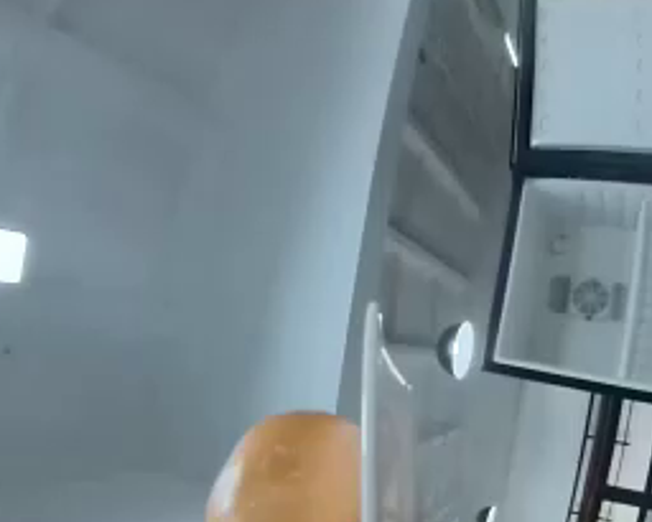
Q1. Please compute the straight-line distance between the point at column 261, row 77 and the point at column 401, row 212.
A: 1.1 metres B: 2.1 metres
A1. B

Q2. Depth of the point at column 441, row 388 from the viewer?
A: 1.1 metres B: 3.8 metres C: 7.1 metres D: 2.0 metres
A2. B

Q3. Report the depth value at the point at column 194, row 120.
A: 4.7 metres B: 2.6 metres
A3. B

Q4. From the point at column 541, row 497, how far is the point at column 194, row 120?
A: 20.2 metres B: 10.5 metres C: 5.5 metres
A4. C

Q5. How far is the point at column 541, row 497 from where the picture was taken?
A: 3.8 metres B: 0.8 metres C: 1.8 metres
A5. A

